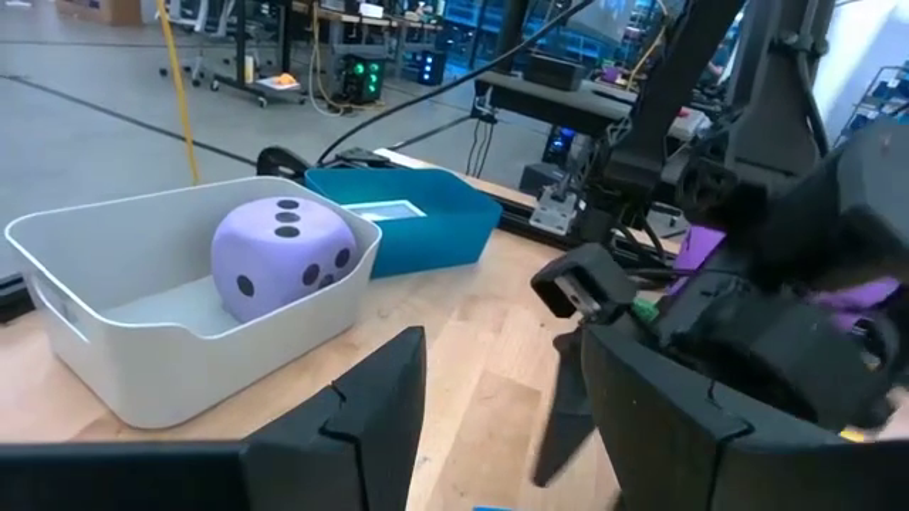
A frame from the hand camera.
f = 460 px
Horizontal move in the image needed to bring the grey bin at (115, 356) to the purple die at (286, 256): right.
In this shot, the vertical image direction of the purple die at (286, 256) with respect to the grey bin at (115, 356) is up.
